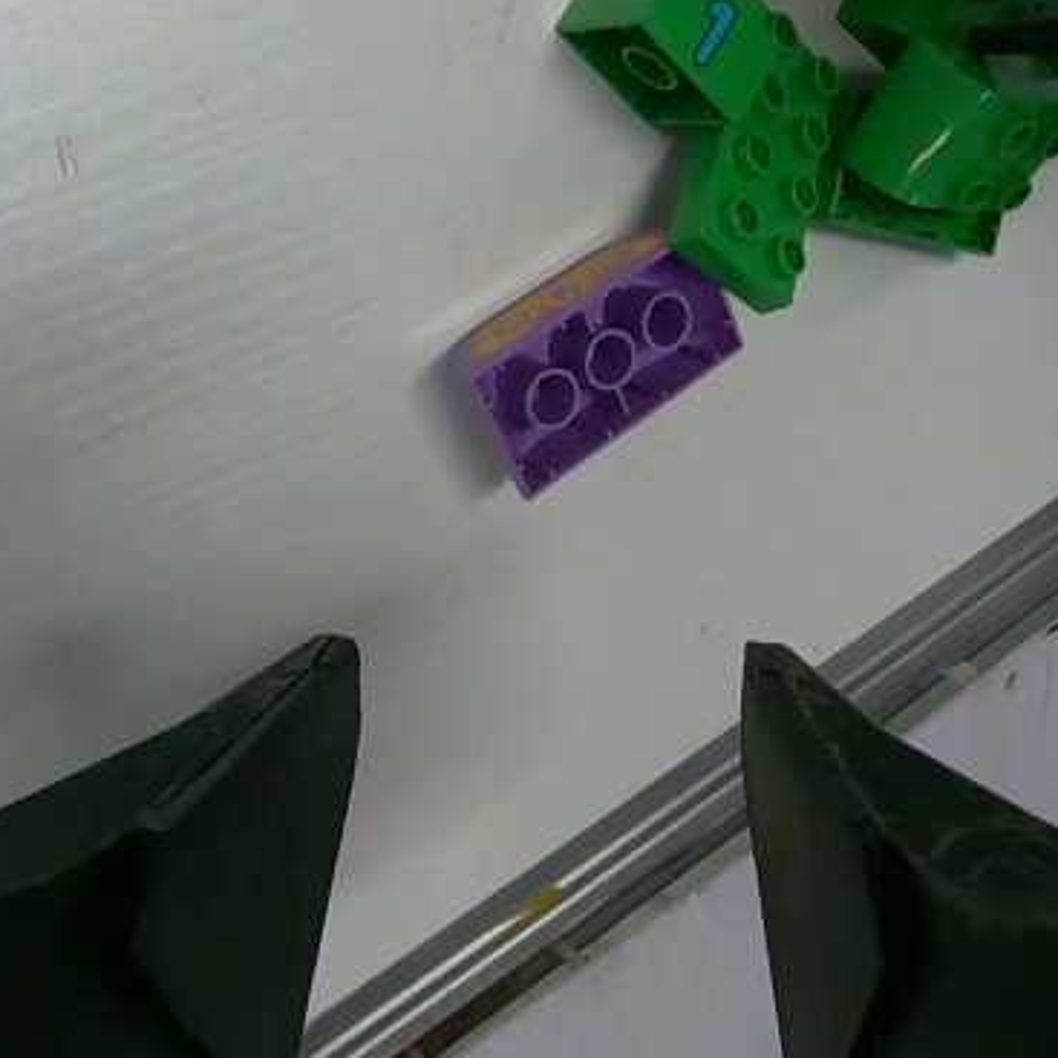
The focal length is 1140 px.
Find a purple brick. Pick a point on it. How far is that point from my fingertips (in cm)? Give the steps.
Where the fingertips would meet: pixel (545, 666), depth ~ 14.9 cm
Purple brick: pixel (586, 356), depth ~ 23.9 cm
Forward = object depth - fingertip depth = 23.9 - 14.9 = 9.0 cm
Right of the fingertips ~ 0.5 cm
Down from the fingertips ~ -5.5 cm
Total distance = sqrt(forward**2 + right**2 + down**2) = sqrt(9.0**2 + 0.5**2 + (-5.5)**2) = 10.6 cm
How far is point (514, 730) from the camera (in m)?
0.29
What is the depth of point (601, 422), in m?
0.25
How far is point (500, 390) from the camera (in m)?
0.23
